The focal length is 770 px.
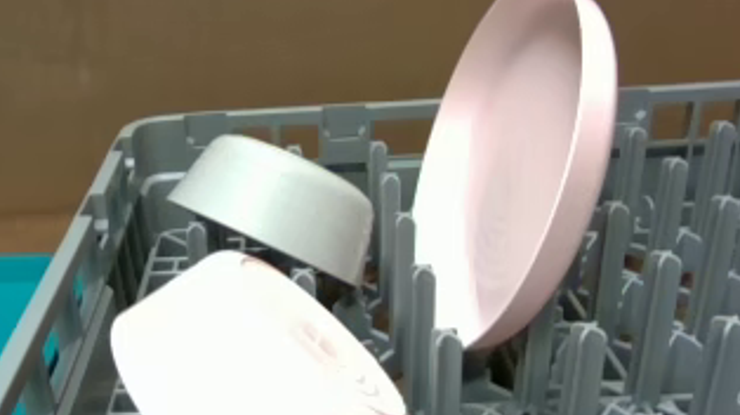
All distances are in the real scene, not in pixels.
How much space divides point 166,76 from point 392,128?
18.4 centimetres

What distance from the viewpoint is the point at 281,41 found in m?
0.58

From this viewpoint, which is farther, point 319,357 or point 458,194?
point 458,194

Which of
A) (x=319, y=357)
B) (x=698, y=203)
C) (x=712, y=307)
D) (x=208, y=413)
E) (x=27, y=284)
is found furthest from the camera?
(x=698, y=203)

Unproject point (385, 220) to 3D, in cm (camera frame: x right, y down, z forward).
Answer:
(0.8, 0.8, 49.6)

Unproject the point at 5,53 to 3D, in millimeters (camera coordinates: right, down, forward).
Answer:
(-283, -121, 560)

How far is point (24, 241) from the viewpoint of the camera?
56.3 centimetres

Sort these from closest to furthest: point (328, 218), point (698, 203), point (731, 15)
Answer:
point (328, 218) < point (698, 203) < point (731, 15)

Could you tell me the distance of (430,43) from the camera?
1.941 feet

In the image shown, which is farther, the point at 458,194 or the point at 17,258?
the point at 17,258

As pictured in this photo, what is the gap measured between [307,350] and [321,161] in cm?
29.2

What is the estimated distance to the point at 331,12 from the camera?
0.57 metres

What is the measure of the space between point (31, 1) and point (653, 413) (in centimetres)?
48.9

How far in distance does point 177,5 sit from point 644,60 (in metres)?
0.35

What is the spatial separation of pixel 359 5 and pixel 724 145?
0.26m

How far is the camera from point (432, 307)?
1.137ft

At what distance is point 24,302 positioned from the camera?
47.6 centimetres

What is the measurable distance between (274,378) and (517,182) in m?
0.19

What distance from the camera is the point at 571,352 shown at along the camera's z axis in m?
0.30

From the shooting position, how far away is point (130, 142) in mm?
480

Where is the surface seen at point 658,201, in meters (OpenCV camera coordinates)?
(0.176, -0.003, 0.513)

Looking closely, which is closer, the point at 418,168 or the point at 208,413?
the point at 208,413

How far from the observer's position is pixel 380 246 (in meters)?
0.49
